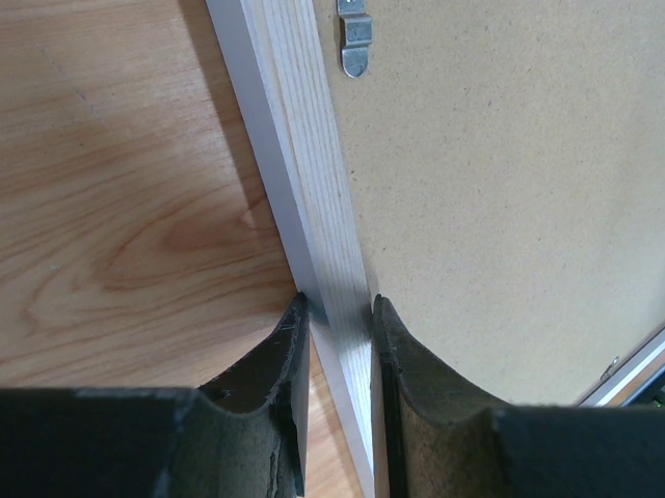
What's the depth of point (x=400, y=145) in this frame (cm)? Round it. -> approximately 15 centimeters
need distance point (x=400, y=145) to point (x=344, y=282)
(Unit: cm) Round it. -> approximately 5 centimeters
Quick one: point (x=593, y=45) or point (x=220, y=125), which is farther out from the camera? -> point (x=593, y=45)
